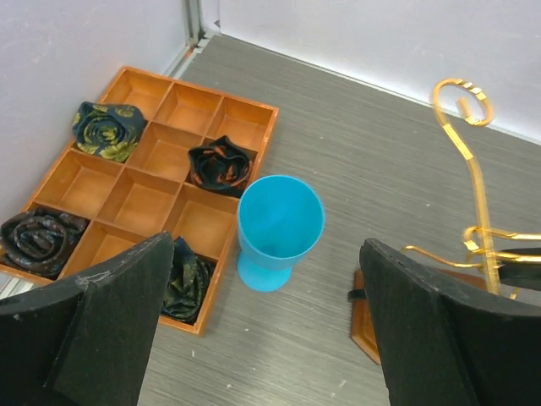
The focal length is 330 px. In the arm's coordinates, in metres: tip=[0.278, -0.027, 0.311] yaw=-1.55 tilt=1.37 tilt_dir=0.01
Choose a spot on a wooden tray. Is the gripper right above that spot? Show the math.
Wooden tray: at (144, 196)
Where the gripper would land: (244, 329)
Gap right in the picture ≈ -0.153 m
Gap up in the picture ≈ 0.177 m
Picture right, in the arm's axes = (cos(yaw), sin(yaw)) = (cos(-1.55), sin(-1.55)) = (0.021, -1.000)
Picture up, in the arm's axes = (-sin(yaw), cos(yaw)) = (1.000, 0.021)
Move = gap right × picture right + gap up × picture up = -0.153 × (0.021, -1.000) + 0.177 × (1.000, 0.021) = (0.174, 0.157) m
New position = tip + move = (0.278, -0.027) + (0.174, 0.157) = (0.452, 0.130) m
Distance to move = √(0.174² + 0.157²) = 0.234 m
Lined up (within 0.02 m)? 0.234 ≥ 0.02, so no
